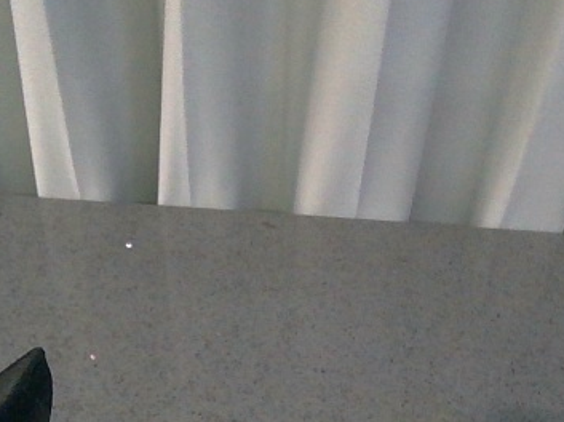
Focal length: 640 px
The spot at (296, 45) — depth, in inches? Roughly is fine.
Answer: It's roughly 24 inches from the lens.
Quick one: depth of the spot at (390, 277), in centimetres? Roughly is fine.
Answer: It's about 59 centimetres away.
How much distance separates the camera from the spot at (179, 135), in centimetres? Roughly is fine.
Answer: About 64 centimetres from the camera.
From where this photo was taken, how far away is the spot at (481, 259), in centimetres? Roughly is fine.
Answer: The depth is 63 centimetres.
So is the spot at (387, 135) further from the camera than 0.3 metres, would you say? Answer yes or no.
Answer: Yes
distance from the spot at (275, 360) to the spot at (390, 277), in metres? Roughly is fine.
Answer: About 0.16 metres.
